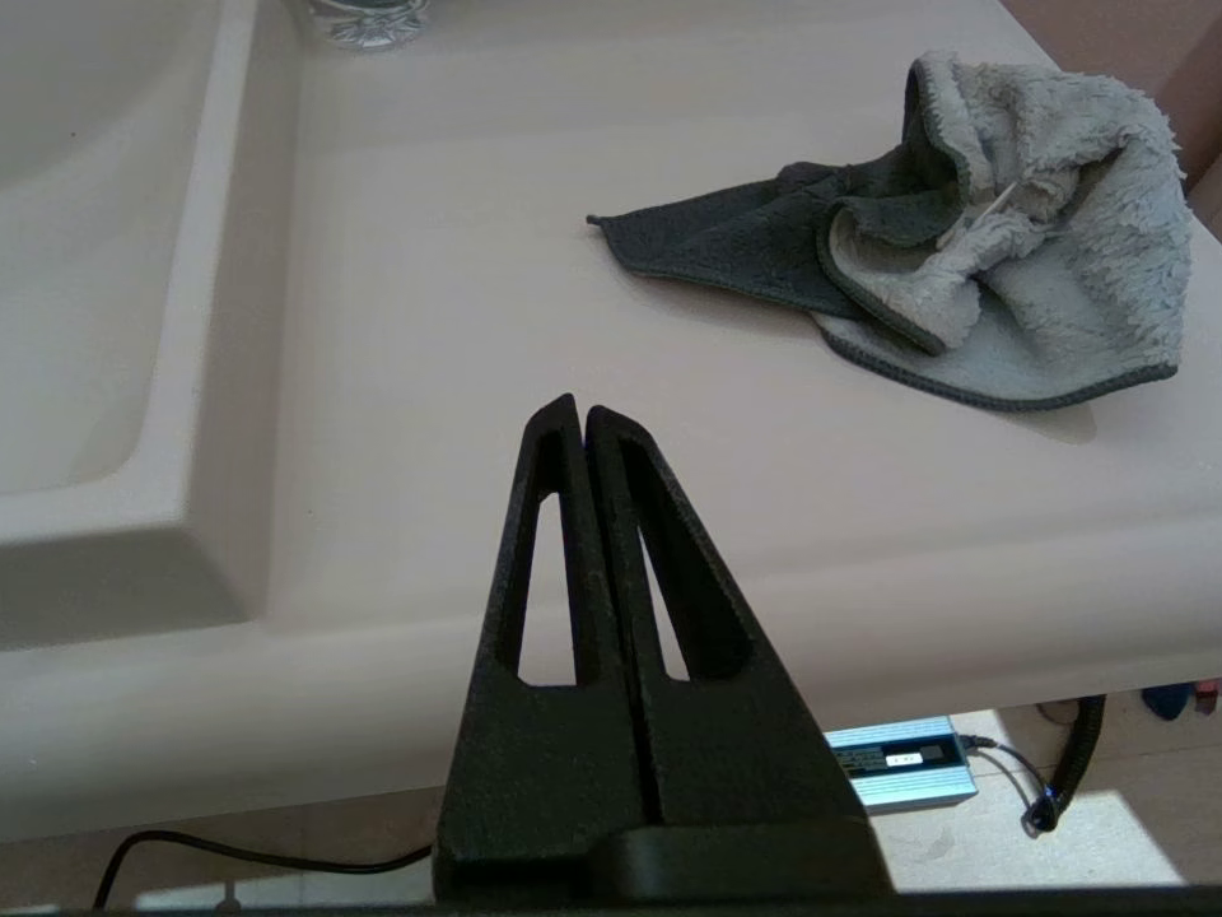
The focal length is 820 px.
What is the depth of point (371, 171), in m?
0.369
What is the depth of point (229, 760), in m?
0.245
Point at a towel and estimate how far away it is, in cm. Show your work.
Position in the image: (976, 256)
Edge pixels: (707, 194), (1187, 262)
Size in pixels = √((1187 - 707)² + (262 - 194)²) = 485 px
Real size ≈ 16.7 cm
Depth = focal length × real size / size in pixels = 820 × 16.7 / 485 = 28.2 cm
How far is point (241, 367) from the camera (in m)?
0.263
